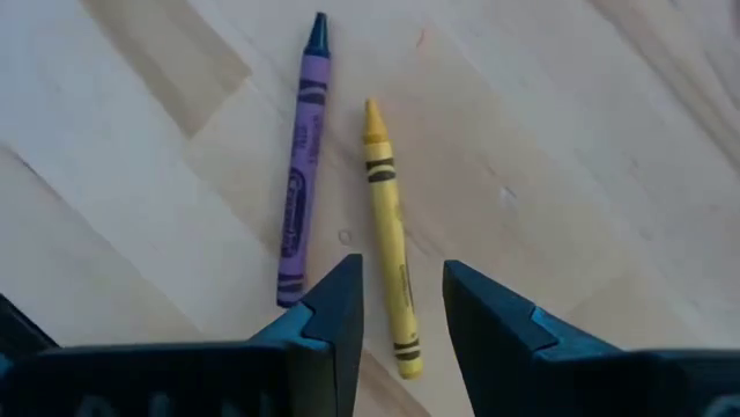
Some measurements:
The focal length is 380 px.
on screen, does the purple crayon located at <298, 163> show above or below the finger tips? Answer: In the photo, the purple crayon located at <298, 163> is above the finger tips.
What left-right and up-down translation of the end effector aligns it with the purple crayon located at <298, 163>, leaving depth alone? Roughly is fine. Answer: Correction is 0.03 m left and 0.03 m up.
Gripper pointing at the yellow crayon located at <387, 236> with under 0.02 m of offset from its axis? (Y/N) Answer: Y
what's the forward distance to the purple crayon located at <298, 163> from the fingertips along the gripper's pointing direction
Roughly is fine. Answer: 0.02 m.
